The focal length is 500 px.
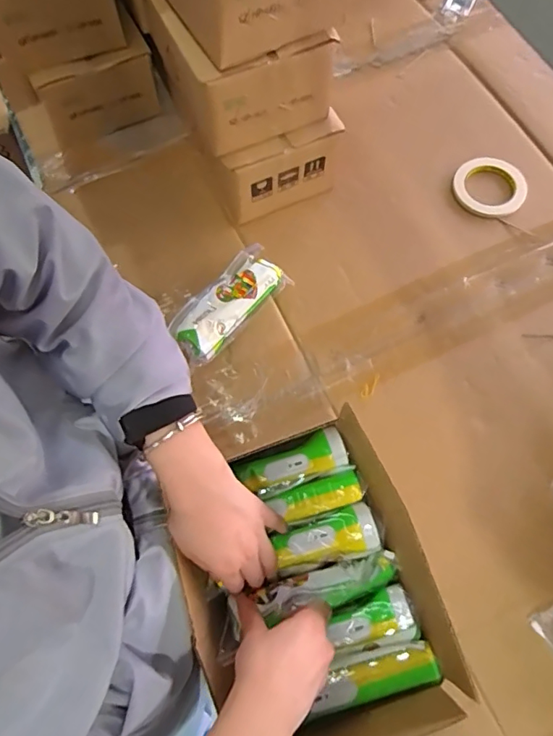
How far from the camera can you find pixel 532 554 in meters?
0.591

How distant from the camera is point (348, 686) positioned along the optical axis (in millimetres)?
462

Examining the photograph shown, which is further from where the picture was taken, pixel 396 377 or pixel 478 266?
pixel 478 266

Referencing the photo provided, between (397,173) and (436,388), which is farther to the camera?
(397,173)

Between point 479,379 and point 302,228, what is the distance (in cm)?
34.5

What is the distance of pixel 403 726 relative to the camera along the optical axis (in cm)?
40.1

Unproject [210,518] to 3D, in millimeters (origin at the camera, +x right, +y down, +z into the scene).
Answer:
(-54, 122, 403)

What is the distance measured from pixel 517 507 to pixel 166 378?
1.534 ft

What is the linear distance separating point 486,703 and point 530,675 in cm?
5.8

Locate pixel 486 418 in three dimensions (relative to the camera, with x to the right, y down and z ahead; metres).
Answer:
(0.274, 0.066, 0.648)

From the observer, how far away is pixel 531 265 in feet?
2.421

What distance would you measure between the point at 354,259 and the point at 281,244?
0.113 metres

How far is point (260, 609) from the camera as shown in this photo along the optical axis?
467 millimetres

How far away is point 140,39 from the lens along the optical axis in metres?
0.751

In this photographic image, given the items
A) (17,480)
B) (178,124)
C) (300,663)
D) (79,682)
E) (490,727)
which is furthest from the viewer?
(178,124)

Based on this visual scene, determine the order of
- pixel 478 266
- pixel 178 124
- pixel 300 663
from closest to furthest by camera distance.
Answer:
pixel 300 663 → pixel 478 266 → pixel 178 124

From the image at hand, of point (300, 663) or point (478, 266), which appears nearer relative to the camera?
point (300, 663)

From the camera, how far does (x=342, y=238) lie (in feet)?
2.526

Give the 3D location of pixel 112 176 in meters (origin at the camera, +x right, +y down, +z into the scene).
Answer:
(-0.270, -0.316, 0.820)

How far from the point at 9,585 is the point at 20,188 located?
0.246m

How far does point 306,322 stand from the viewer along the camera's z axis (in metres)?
0.711

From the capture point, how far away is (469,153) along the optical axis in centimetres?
80.9

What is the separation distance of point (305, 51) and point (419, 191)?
291 millimetres
